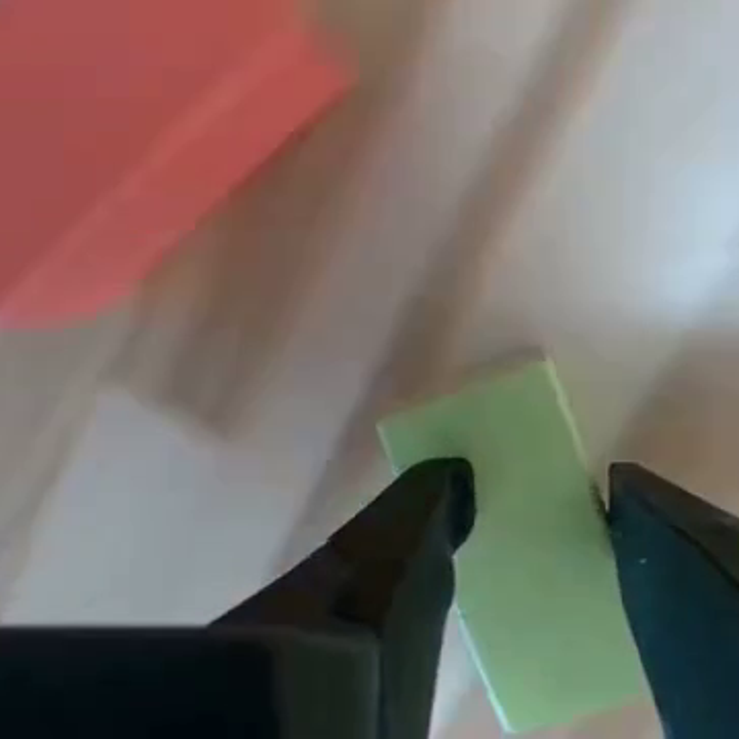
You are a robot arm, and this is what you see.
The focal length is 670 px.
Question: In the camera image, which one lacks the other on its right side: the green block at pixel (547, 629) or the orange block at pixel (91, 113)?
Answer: the green block

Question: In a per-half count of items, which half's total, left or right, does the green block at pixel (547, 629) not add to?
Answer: left

